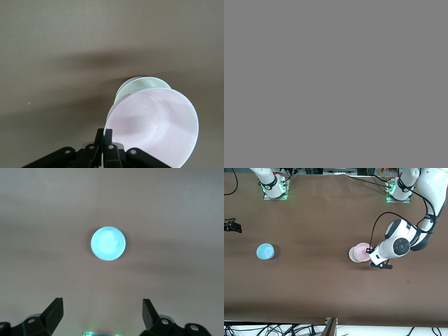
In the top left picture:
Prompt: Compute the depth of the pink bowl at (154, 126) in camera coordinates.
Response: About 212 mm

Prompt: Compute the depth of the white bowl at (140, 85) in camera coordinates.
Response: About 270 mm

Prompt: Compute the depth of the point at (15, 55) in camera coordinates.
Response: About 226 mm

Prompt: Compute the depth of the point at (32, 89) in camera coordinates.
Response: About 250 mm

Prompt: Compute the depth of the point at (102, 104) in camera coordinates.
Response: About 286 mm

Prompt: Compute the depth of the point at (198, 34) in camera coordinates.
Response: About 262 mm

